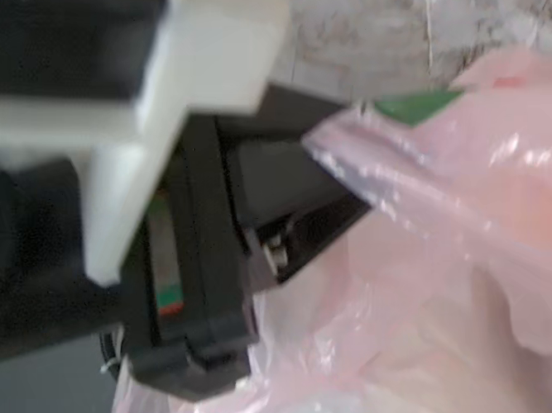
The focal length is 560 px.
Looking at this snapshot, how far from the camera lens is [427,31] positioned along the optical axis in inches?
18.48

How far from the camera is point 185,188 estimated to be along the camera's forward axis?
0.163 meters

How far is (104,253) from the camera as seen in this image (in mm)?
159

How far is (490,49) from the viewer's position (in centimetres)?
42.1

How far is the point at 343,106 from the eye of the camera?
17.3cm

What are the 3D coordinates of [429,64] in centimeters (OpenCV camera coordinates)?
(13.1, -11.6, 45.9)

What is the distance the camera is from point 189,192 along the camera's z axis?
0.531 feet

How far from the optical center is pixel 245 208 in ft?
0.521

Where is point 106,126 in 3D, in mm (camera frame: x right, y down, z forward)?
(-29, -15, 117)

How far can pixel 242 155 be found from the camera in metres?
0.164

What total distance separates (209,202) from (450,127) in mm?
68

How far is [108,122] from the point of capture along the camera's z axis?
0.382 feet

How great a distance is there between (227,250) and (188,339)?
0.022 m

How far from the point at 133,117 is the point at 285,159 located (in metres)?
0.055

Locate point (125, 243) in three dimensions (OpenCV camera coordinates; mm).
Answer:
(-34, 8, 159)
